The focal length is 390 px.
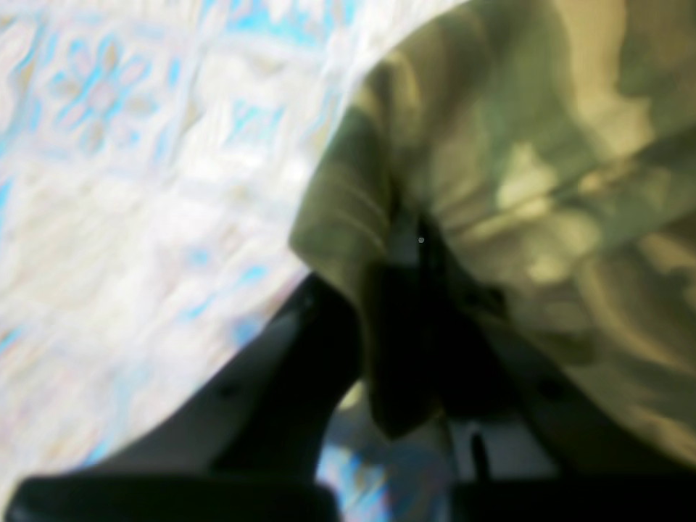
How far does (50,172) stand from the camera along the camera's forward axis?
245 millimetres

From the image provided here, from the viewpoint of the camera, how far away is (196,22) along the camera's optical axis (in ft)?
0.72

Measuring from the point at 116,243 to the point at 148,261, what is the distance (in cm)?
2.3

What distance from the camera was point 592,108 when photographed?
133mm

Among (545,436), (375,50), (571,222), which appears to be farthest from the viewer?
(375,50)

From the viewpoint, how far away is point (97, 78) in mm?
237

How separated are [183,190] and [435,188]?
138 millimetres

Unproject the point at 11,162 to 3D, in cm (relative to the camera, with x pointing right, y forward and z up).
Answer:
(-19.4, 25.5, 5.8)

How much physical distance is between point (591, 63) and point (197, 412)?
16.2cm

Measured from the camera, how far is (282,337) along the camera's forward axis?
0.08 m

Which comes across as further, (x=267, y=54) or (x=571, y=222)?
(x=267, y=54)

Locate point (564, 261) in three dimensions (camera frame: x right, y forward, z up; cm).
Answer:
(7.9, 13.4, 0.0)

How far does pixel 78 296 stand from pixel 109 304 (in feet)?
0.07

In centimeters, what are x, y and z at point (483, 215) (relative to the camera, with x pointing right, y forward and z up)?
(5.1, 14.3, 1.7)

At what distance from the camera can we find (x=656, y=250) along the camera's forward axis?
0.13 meters

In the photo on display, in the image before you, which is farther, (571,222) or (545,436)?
(571,222)

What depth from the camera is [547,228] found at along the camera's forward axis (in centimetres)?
13.7

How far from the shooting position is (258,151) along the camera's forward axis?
0.20 m

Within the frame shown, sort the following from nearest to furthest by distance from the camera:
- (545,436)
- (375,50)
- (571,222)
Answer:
(545,436)
(571,222)
(375,50)

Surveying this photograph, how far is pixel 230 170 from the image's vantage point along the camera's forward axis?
20.9 centimetres

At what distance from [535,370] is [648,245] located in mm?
99

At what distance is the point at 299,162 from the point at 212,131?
52 millimetres
